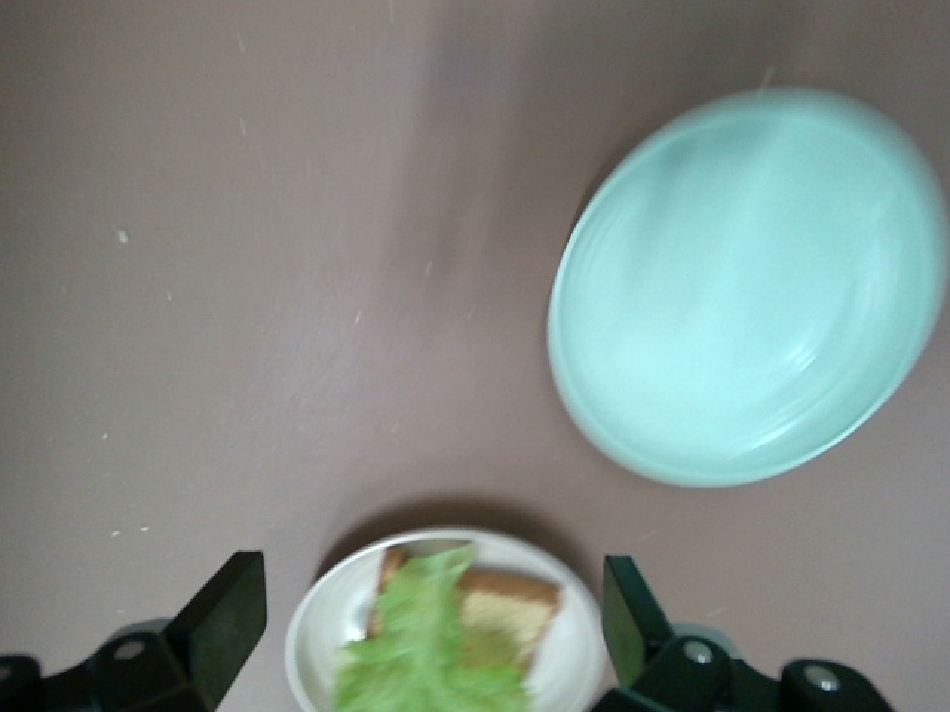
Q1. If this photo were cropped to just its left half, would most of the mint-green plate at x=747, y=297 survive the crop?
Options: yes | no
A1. no

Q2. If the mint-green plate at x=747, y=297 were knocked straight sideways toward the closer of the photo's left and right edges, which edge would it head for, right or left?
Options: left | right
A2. right

